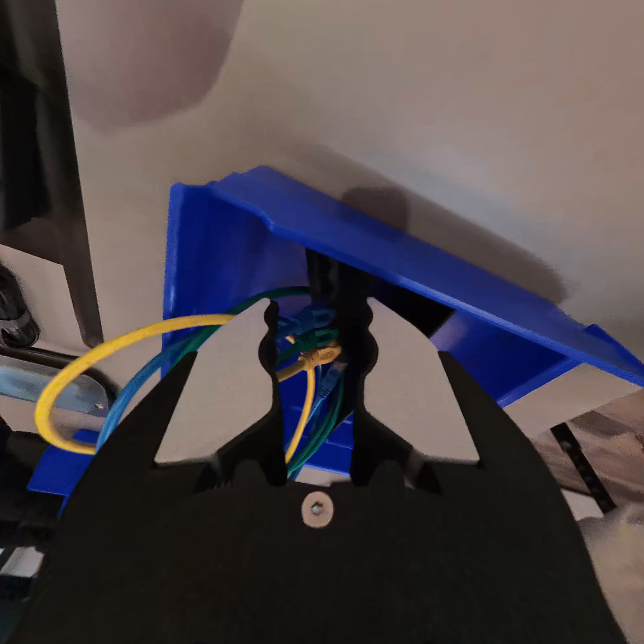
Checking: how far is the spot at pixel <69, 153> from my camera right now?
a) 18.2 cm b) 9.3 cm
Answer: a
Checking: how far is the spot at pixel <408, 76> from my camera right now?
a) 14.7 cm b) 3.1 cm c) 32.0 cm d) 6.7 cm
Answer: a
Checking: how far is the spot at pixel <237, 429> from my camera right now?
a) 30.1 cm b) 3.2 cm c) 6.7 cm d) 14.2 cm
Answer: c
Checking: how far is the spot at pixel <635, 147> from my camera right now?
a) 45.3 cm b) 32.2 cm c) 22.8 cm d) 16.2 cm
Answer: d
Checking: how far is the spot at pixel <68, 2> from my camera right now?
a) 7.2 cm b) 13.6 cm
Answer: b
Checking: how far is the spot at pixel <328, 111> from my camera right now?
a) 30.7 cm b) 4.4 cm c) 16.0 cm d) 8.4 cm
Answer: c
